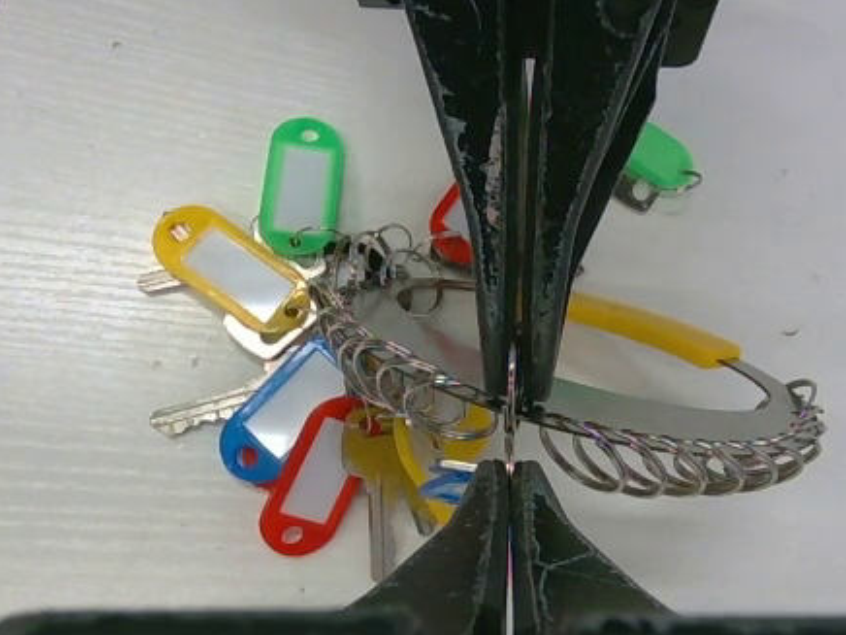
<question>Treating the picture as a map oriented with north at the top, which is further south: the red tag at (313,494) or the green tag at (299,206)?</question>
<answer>the red tag</answer>
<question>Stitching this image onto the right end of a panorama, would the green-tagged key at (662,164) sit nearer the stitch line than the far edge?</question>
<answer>no</answer>
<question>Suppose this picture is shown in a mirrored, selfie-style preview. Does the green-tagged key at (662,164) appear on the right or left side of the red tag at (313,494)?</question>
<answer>left</answer>
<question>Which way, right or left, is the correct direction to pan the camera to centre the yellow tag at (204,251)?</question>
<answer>left</answer>
